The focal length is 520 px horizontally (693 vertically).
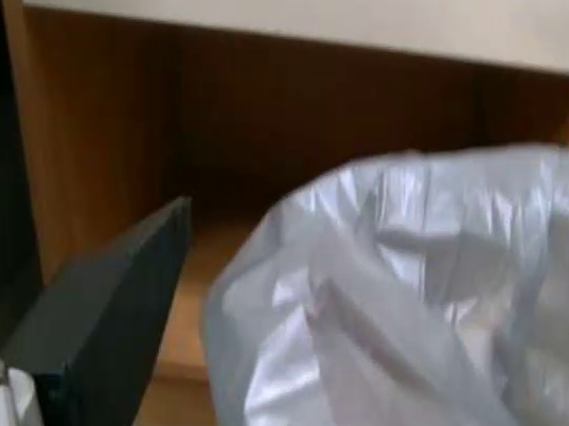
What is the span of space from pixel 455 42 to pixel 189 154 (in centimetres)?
45.6

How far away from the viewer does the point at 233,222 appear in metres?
0.609

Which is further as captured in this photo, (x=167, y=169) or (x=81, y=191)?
(x=167, y=169)

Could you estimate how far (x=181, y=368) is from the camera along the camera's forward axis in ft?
1.459

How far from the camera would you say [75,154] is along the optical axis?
1.431 ft

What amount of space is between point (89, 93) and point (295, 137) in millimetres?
297

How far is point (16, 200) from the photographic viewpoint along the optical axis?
569mm

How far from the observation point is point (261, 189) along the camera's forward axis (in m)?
0.671

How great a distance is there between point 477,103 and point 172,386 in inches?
16.71

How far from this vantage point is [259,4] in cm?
32.6

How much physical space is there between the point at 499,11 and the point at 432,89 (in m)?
0.341

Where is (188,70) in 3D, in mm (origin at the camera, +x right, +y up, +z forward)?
(-121, 137, 681)

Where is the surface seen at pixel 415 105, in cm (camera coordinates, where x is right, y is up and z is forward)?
(16.8, 10.3, 64.7)

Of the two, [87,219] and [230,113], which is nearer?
[87,219]

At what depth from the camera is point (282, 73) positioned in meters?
0.665

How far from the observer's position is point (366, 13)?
1.036ft

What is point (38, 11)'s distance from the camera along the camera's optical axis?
0.370m

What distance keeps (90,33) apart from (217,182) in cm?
25.8

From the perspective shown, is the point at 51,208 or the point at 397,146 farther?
the point at 397,146

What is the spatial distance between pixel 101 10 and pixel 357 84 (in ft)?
1.221

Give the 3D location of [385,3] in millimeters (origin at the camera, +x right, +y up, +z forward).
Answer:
(62, 96, 312)
